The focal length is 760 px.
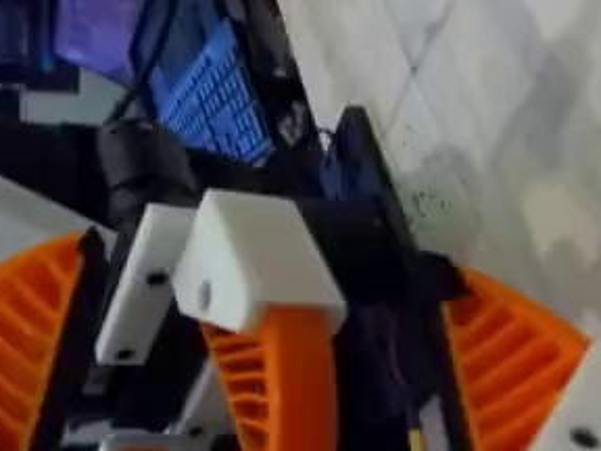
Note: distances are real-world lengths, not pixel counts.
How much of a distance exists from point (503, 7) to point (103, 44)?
171.9cm

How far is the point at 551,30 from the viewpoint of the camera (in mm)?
338

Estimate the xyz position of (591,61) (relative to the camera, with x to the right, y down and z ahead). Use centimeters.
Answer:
(11.6, -6.6, 31.4)

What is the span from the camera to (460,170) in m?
0.41

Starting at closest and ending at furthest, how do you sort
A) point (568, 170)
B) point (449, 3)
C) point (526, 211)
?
point (568, 170), point (526, 211), point (449, 3)

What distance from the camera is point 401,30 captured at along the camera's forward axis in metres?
0.47

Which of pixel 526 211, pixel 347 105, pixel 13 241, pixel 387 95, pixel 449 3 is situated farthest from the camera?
pixel 347 105

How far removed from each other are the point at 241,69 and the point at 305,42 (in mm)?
142

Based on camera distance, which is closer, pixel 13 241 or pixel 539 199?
pixel 13 241

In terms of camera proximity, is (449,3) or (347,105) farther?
(347,105)

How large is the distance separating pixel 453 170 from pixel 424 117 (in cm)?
4.5

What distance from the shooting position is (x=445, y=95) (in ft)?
1.38

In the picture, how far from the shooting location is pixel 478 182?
0.39m

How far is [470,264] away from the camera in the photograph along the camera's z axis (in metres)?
0.40

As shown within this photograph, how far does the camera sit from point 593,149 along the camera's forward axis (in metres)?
0.31

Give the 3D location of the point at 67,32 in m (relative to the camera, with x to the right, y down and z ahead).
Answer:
(-0.592, -0.492, 1.897)

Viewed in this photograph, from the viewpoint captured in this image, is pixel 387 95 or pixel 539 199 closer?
pixel 539 199

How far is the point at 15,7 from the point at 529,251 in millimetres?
1769

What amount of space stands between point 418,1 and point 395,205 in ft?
0.40

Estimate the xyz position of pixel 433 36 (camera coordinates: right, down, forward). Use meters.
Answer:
(0.074, -0.106, 0.433)

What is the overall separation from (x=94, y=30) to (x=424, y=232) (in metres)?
1.66

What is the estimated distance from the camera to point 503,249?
369 millimetres

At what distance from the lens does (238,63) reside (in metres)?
0.76
